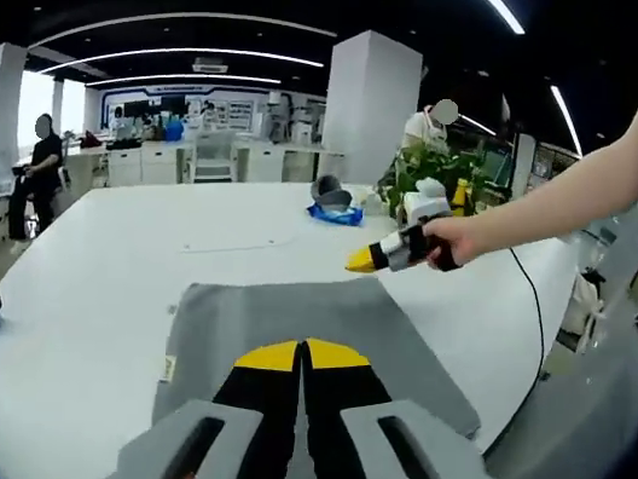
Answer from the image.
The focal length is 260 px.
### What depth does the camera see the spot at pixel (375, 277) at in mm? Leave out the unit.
519

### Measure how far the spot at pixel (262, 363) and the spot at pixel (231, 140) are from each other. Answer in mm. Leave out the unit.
2834

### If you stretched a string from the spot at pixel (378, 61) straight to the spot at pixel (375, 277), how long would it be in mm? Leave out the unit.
3498

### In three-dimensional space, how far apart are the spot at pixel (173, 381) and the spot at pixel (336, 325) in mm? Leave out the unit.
244

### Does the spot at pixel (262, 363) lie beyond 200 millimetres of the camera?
no

